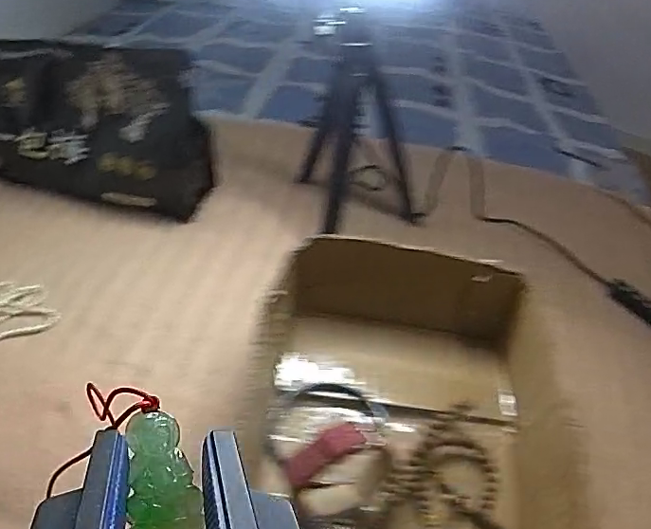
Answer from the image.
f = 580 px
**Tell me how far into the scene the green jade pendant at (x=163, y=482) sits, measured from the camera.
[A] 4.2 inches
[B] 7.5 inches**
A

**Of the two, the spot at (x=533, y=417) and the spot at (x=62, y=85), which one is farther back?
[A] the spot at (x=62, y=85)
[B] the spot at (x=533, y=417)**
A

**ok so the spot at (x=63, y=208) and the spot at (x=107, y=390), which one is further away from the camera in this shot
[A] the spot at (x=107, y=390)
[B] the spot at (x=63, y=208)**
B

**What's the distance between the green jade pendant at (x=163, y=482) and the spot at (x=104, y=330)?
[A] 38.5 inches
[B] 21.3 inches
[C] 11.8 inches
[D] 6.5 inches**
C

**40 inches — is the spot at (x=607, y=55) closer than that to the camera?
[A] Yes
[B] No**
B

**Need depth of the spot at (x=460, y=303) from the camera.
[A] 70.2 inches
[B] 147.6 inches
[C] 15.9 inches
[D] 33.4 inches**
C

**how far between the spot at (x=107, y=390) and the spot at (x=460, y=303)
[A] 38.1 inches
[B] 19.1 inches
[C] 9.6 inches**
C

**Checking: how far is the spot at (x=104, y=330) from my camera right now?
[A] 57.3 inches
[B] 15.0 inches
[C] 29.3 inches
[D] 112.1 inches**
B

